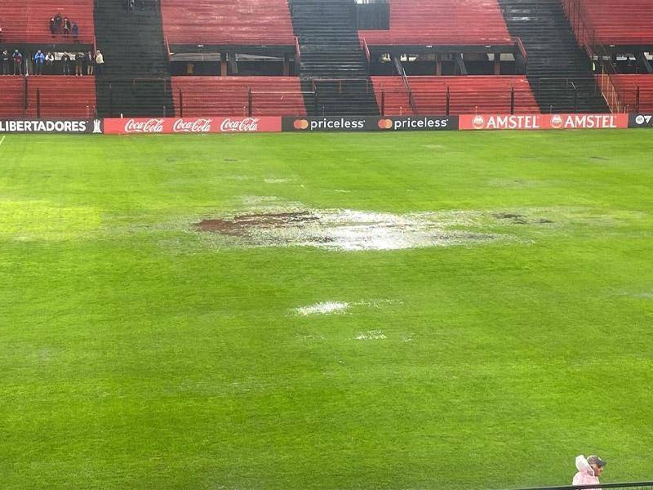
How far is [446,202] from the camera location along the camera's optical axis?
32.8 m

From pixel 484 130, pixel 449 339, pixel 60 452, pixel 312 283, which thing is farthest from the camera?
pixel 484 130

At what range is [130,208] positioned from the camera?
31459mm

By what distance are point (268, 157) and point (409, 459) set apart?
32.5m

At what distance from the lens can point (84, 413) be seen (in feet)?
46.9

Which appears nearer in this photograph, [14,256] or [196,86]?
[14,256]

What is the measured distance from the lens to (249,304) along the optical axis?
20.3m

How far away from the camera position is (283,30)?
69.5 m

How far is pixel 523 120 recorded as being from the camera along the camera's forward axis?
58062mm

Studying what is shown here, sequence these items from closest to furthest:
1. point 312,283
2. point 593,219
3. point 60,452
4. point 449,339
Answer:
point 60,452 < point 449,339 < point 312,283 < point 593,219

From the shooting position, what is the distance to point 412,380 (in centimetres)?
1579

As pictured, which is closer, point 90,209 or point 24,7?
point 90,209

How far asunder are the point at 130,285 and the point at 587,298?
9903 millimetres

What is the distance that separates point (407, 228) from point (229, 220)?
5448 mm

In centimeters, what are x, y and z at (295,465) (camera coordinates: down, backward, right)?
(285, -1269, -40)

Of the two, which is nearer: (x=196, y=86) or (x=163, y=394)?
(x=163, y=394)

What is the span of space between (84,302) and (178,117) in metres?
40.4

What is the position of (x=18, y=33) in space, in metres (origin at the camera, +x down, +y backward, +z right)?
(-13.74, -64.29, -20.07)

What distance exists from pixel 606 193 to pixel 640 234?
755cm

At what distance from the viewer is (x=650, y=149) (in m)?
47.1

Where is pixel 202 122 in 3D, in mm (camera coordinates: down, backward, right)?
(-6871, -55122, -6916)

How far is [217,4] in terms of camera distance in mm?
70692

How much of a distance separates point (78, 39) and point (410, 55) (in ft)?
75.0
